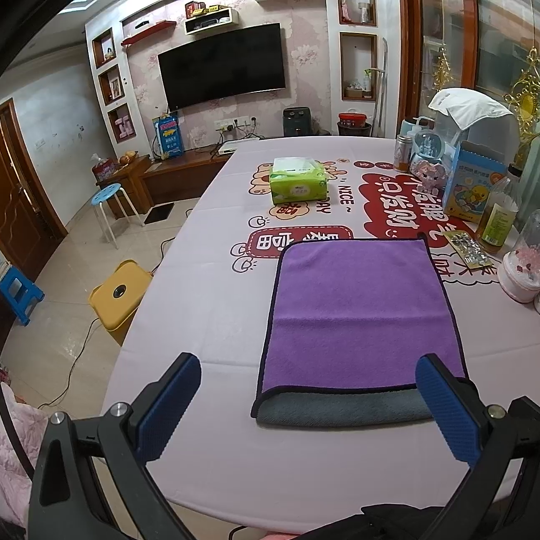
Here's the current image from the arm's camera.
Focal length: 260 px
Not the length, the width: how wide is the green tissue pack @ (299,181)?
around 135 mm
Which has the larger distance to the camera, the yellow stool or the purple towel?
the yellow stool
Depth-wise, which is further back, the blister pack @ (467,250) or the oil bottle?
the blister pack
